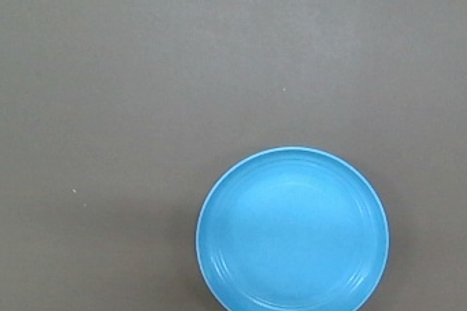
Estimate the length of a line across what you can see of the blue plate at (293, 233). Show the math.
Real size ≈ 19.7 cm
Edges: (196, 241), (388, 241)
Apparent size = 388 − 196 = 192 px
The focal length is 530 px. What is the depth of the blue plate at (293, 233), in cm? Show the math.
Distance = focal length × real size ÷ apparent size = 530 × 19.7 ÷ 192 = 54.4 cm
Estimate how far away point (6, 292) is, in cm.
57.3
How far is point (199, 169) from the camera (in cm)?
55.8
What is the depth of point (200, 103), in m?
0.549
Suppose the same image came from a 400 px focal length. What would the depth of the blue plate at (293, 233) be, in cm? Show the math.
Distance = focal length × real size ÷ apparent size = 400 × 19.7 ÷ 192 = 41.0 cm
